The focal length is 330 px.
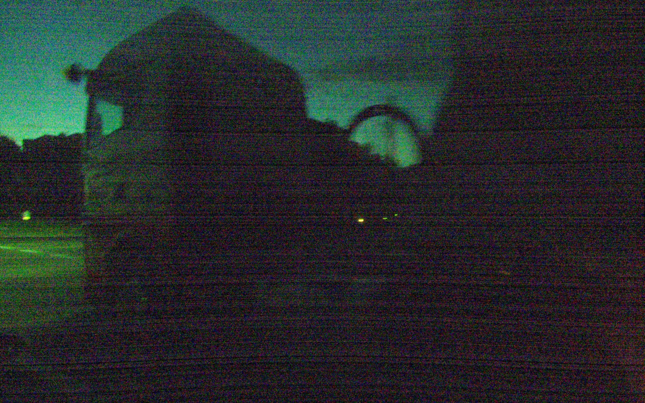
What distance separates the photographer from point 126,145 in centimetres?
375

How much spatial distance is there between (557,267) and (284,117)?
3.13m

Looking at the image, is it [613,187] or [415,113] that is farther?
[415,113]

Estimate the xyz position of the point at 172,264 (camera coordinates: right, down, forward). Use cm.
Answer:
(-148, 54, 324)

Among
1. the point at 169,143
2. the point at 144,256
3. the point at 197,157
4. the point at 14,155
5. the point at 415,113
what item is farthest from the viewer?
the point at 14,155

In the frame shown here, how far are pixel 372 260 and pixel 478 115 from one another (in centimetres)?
191

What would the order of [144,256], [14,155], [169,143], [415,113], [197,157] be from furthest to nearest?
[14,155], [144,256], [169,143], [197,157], [415,113]

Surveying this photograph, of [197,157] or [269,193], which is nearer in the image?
[197,157]

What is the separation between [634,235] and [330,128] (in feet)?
11.6

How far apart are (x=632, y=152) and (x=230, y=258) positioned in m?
3.14

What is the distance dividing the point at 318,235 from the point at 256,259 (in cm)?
108

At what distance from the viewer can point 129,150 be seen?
12.1ft

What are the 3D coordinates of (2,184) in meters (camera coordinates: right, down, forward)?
(-27.41, -1.94, 28.23)

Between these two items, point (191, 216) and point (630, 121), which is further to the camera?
point (191, 216)

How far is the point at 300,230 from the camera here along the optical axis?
165 inches

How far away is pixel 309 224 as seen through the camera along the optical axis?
4.46 meters

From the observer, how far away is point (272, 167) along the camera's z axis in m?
3.65

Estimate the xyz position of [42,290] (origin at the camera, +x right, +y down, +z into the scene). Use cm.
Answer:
(-564, 161, 665)

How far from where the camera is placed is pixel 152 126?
11.7 ft

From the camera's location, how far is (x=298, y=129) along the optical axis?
160 inches

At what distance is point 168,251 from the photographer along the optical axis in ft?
12.9

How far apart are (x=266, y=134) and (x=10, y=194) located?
36.7 metres

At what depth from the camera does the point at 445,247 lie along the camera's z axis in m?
2.63
